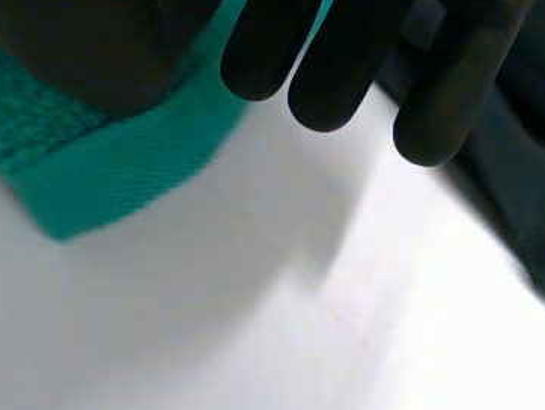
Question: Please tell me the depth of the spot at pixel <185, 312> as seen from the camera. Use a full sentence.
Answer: Looking through the camera, the spot at pixel <185, 312> is about 5.2 inches away.

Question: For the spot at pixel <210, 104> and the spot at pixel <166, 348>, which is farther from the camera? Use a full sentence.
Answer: Of the spot at pixel <210, 104> and the spot at pixel <166, 348>, the one farther from the camera is the spot at pixel <210, 104>.

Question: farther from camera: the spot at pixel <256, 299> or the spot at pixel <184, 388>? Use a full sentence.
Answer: Out of the spot at pixel <256, 299> and the spot at pixel <184, 388>, the one further from the camera is the spot at pixel <256, 299>.

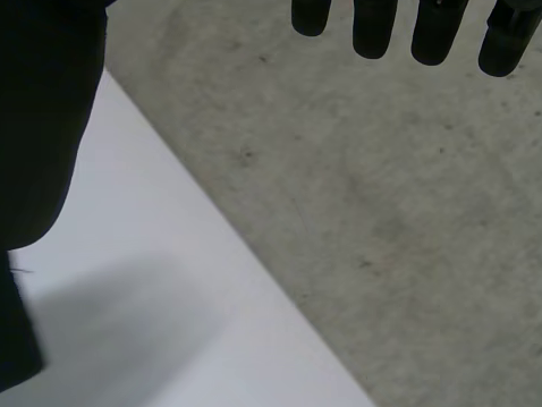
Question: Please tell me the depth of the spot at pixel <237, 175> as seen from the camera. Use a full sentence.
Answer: Looking through the camera, the spot at pixel <237, 175> is about 22.8 inches away.

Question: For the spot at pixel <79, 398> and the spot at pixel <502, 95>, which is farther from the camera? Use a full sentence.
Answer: Of the spot at pixel <79, 398> and the spot at pixel <502, 95>, the one farther from the camera is the spot at pixel <502, 95>.

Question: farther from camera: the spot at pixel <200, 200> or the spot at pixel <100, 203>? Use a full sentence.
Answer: Out of the spot at pixel <200, 200> and the spot at pixel <100, 203>, the one further from the camera is the spot at pixel <200, 200>.

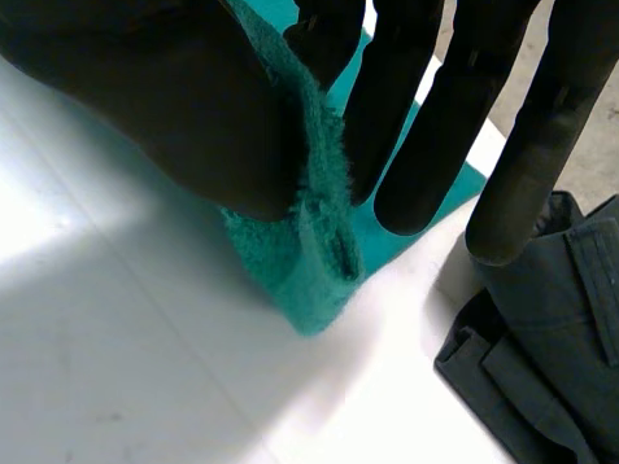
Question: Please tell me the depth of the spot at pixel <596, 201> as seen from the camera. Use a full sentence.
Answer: Looking through the camera, the spot at pixel <596, 201> is about 22.8 inches away.

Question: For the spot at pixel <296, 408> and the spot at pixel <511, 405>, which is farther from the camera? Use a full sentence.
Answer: Of the spot at pixel <296, 408> and the spot at pixel <511, 405>, the one farther from the camera is the spot at pixel <511, 405>.

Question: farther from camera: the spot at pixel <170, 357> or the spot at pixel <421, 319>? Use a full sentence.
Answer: Out of the spot at pixel <170, 357> and the spot at pixel <421, 319>, the one further from the camera is the spot at pixel <421, 319>.

